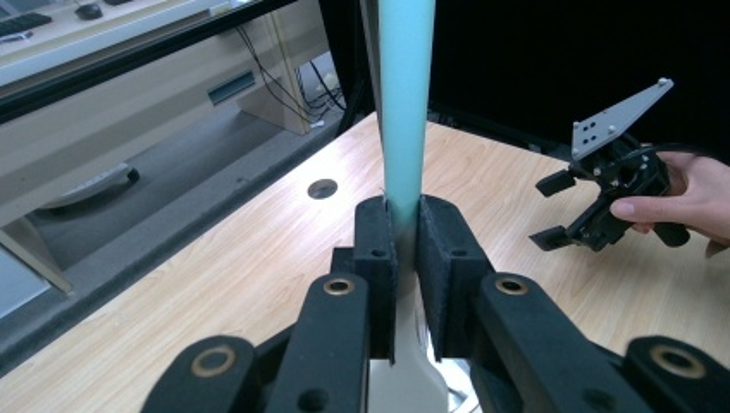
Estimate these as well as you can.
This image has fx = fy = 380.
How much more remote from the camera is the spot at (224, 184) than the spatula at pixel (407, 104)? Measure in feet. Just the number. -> 5.4
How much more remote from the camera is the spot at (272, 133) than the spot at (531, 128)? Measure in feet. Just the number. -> 2.8
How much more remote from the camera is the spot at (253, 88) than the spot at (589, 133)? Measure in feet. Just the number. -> 4.3
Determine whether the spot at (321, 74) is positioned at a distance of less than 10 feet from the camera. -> yep
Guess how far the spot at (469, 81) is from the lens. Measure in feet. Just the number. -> 4.0
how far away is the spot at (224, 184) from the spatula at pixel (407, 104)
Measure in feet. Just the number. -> 5.8
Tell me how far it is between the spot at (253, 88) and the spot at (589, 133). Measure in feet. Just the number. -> 5.1
